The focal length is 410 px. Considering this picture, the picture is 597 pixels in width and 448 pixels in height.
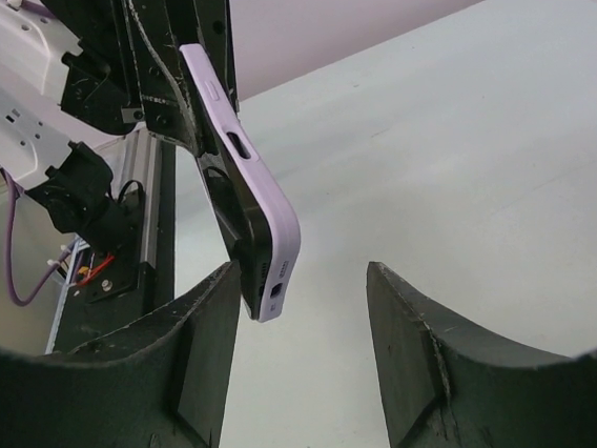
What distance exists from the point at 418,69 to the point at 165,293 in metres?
0.494

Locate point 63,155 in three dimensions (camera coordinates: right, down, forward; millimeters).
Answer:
(-269, -79, 471)

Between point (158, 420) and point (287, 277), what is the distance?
9.9 cm

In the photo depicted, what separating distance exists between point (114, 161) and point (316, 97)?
38.2 cm

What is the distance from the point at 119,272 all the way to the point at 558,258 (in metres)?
0.492

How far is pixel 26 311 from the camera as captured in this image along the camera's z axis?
0.571 metres

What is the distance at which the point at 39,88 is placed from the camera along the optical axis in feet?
1.161

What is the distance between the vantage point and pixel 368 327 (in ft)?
1.248

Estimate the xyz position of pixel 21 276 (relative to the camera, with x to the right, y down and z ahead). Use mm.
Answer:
(-415, 78, 619)

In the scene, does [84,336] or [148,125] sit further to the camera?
[84,336]

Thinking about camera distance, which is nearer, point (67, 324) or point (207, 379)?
point (207, 379)

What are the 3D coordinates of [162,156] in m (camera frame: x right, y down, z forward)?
(-0.237, -0.118, 0.719)

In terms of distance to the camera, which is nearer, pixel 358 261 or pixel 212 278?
pixel 212 278

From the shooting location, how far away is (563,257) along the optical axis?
1.186 feet

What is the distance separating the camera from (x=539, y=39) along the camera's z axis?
585 mm

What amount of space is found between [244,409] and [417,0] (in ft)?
2.375

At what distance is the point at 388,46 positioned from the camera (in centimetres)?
71.1

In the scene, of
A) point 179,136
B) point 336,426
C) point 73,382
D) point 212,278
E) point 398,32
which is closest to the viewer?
point 73,382

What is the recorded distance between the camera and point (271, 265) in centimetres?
15.5

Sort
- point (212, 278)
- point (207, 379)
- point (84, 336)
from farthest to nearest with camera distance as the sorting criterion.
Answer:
point (84, 336) > point (212, 278) > point (207, 379)

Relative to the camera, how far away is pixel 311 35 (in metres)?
0.739

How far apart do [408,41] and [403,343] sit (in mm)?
715

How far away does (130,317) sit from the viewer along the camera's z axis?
0.476m
